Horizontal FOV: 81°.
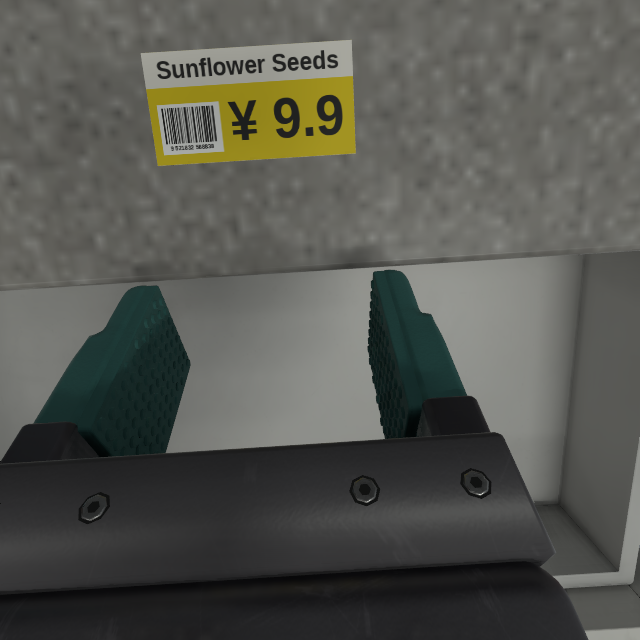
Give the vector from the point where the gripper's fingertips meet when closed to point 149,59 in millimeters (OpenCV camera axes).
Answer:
(-42, -90, -3)

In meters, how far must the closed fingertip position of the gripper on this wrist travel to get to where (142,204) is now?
0.067

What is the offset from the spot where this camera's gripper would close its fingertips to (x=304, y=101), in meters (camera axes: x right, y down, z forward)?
(0.011, -0.077, 0.001)

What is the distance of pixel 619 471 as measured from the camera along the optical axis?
26.6cm

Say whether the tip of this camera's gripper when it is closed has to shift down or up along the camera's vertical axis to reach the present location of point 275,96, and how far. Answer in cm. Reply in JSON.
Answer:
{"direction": "up", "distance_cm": 7.9}

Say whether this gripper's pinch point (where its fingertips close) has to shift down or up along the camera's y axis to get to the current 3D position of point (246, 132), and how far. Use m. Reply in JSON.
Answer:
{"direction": "up", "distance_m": 0.067}

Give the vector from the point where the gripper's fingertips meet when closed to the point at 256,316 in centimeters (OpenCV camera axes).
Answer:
(-3.4, -0.3, 16.4)

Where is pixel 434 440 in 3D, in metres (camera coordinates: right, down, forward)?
(0.020, 0.021, 0.065)

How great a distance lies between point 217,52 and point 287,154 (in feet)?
0.130

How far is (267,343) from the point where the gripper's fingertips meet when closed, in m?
0.173

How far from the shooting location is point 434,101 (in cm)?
13.2

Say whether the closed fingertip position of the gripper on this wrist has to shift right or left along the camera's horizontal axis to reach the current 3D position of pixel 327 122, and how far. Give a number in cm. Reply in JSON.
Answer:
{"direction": "right", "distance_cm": 1.9}

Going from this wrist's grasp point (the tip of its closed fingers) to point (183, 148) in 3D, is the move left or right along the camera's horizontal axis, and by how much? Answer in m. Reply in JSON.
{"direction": "left", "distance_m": 0.033}

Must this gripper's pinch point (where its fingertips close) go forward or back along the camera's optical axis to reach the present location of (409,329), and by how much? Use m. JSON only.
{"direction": "back", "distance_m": 0.035}

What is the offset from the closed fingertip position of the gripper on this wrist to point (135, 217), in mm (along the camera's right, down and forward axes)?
(-53, -39, 10)

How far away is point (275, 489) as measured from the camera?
60mm

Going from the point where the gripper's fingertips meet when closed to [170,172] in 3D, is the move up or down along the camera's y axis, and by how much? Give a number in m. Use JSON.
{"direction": "up", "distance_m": 0.054}

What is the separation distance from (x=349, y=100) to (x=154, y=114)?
69 mm

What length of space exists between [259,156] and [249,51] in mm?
33

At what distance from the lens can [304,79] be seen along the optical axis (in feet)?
0.426
